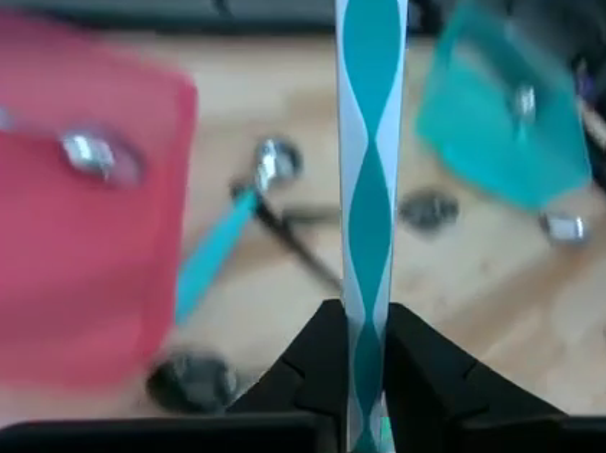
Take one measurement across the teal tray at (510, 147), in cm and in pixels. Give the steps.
Real size ≈ 19.8 cm
Opposite edges: (432, 65), (589, 170)
Size in pixels = √((589 − 432)² + (170 − 65)²) = 189 px
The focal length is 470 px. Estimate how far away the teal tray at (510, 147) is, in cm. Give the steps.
Depth = focal length × real size ÷ size in pixels = 470 × 19.8 ÷ 189 = 49.2 cm
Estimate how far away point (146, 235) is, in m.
0.289
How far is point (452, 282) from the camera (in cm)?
39.3
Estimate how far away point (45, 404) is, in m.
0.218
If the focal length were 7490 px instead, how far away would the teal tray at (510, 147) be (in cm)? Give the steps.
Depth = focal length × real size ÷ size in pixels = 7490 × 19.8 ÷ 189 = 784.7 cm
